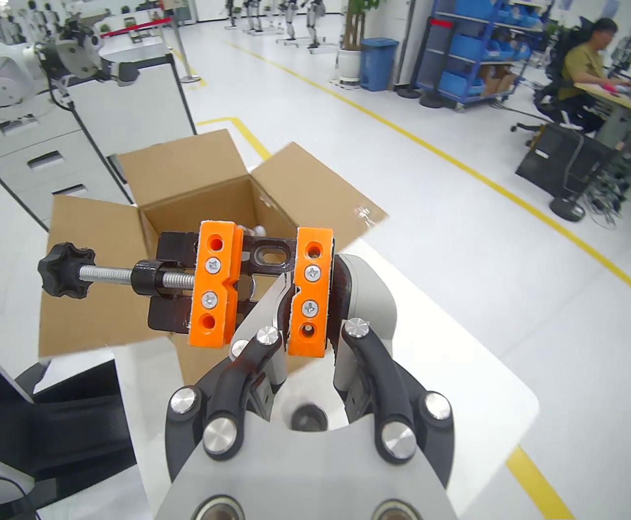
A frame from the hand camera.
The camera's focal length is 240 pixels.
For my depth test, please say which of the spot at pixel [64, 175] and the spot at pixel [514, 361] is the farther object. spot at pixel [514, 361]
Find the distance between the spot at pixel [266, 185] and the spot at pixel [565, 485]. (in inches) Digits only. 54.4
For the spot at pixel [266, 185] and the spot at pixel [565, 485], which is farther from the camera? spot at pixel [565, 485]
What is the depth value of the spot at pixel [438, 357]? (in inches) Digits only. 17.0
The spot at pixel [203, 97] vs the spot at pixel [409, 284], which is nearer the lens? spot at pixel [409, 284]
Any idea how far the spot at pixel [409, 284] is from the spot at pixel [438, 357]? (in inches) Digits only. 6.1
